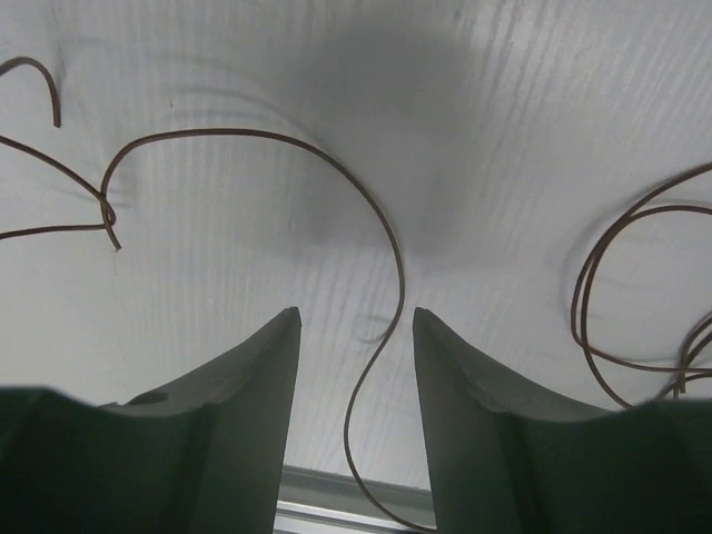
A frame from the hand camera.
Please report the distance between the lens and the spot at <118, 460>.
From the viewpoint of this photo, the spot at <118, 460> is 1.8 in away.
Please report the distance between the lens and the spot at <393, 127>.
From the viewpoint of this photo, the spot at <393, 127> is 5.4 in away.
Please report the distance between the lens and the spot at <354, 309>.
From the viewpoint of this photo, the spot at <354, 309> is 7.1 in away.
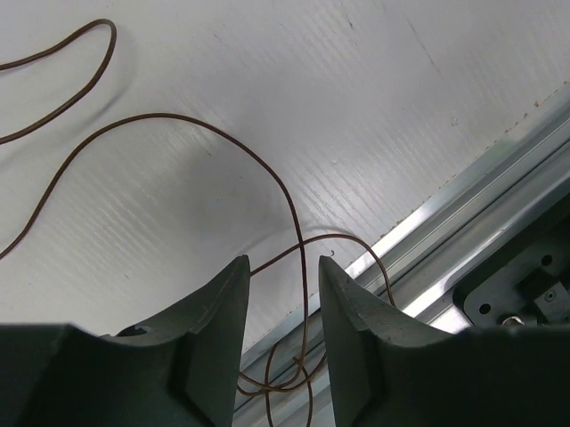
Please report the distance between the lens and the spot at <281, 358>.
From the viewpoint of this photo, the spot at <281, 358> is 7.7 in away.
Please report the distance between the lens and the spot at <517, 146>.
From the viewpoint of this photo, the spot at <517, 146> is 6.9 in away.
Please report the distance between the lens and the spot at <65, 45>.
From the viewpoint of this photo, the spot at <65, 45> is 5.4 in away.
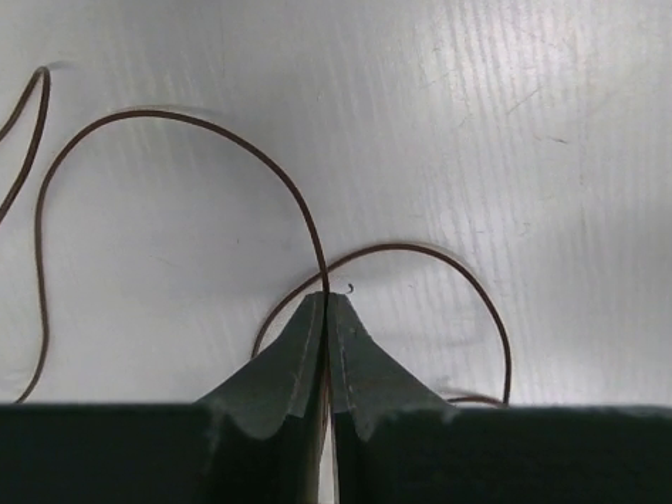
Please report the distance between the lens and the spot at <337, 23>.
From the viewpoint of this photo, the spot at <337, 23> is 5.9 in away.
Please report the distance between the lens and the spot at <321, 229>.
From the viewpoint of this photo, the spot at <321, 229> is 6.7 in away.
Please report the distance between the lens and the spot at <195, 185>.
From the viewpoint of this photo, the spot at <195, 185> is 6.6 in away.
